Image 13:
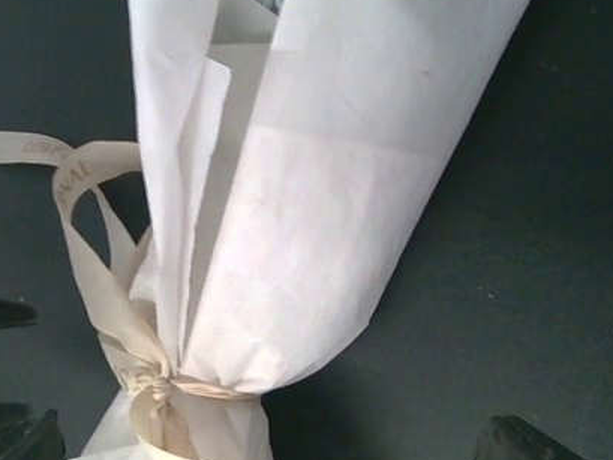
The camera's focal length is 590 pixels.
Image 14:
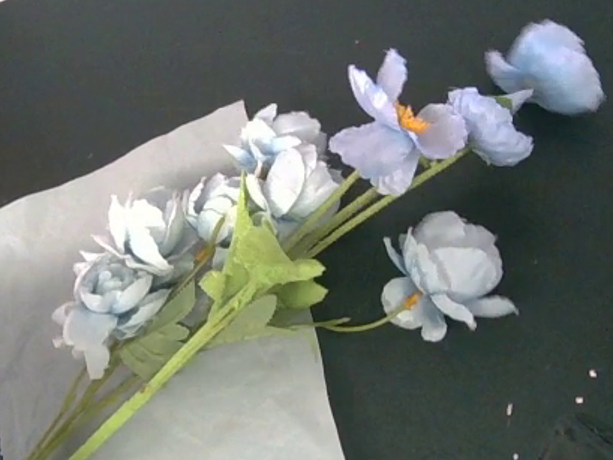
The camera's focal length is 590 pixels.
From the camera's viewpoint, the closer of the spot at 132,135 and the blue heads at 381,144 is the blue heads at 381,144.
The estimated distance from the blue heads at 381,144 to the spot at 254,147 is 77 mm.
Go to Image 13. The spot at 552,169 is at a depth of 220 mm.
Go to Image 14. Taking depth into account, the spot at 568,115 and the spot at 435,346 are 148 mm apart.
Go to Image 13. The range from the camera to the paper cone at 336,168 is 205 mm.
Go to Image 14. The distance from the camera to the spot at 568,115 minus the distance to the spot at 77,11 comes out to -194 mm.
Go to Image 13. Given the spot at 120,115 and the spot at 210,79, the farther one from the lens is the spot at 120,115.
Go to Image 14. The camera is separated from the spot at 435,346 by 302 mm.
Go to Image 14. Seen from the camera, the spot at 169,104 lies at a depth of 437 mm.
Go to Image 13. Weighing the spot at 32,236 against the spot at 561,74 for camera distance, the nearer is the spot at 561,74.
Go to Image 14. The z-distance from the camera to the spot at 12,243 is 420 mm.
